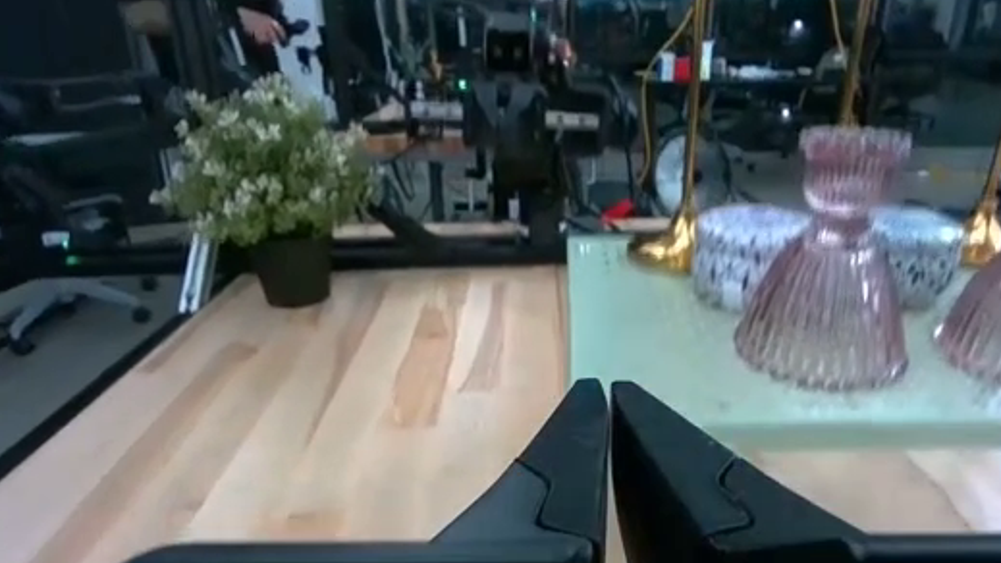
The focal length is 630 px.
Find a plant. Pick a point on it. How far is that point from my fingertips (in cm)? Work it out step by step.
Where the fingertips would meet: pixel (622, 416), depth ≈ 10.9 cm
Plant: pixel (270, 164), depth ≈ 56.0 cm
Ahead = object depth - fingertip depth = 56.0 - 10.9 = 45.1 cm
Right of the fingertips ≈ -27.0 cm
Down from the fingertips ≈ -14.8 cm
Distance = √(ahead² + right² + down²) = √(45.1² + (-27.0)² + (-14.8)²) = 54.6 cm
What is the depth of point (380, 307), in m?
0.652
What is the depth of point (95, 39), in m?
0.796
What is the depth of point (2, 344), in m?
2.425
